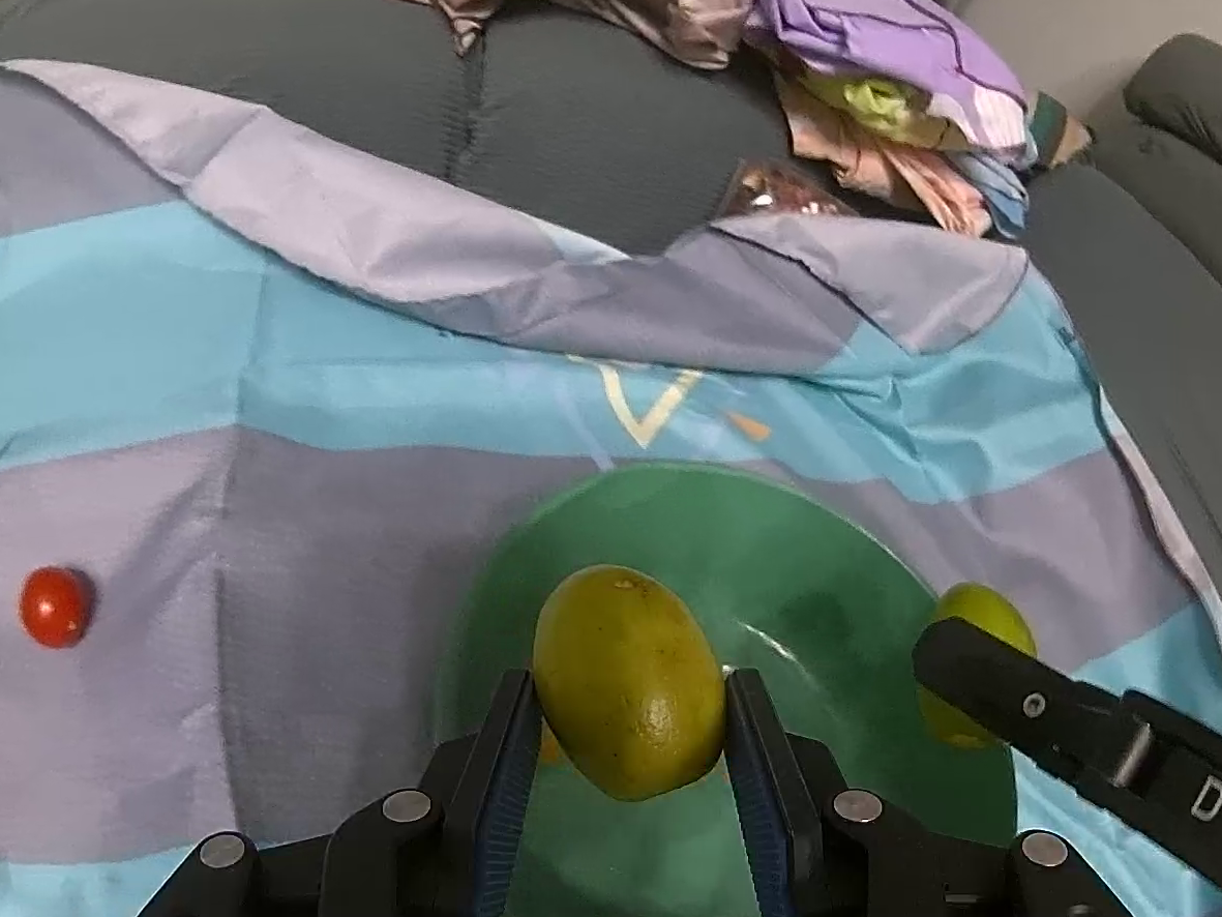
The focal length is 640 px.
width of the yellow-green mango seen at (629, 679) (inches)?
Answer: Something like 1.3in.
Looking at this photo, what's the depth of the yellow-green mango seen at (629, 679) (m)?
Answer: Somewhere near 0.104m.
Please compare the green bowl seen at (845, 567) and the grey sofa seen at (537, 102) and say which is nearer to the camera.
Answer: The green bowl, I think.
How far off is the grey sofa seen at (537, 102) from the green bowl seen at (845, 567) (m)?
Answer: It comes to 0.396m.
